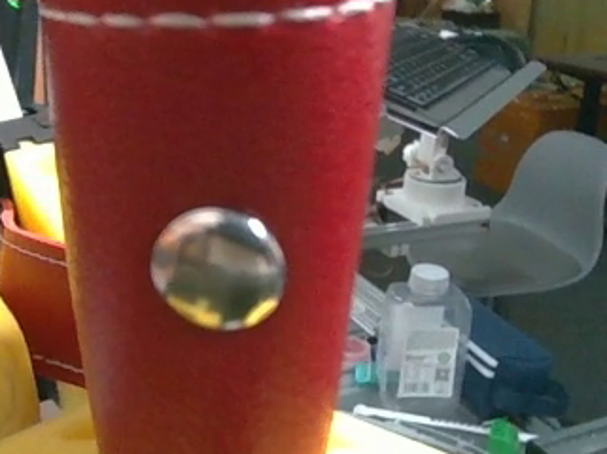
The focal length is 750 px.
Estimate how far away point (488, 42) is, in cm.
97.6
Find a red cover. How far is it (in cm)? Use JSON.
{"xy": [218, 74], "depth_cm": 4.5}
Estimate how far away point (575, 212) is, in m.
1.542
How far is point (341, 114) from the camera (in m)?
0.047
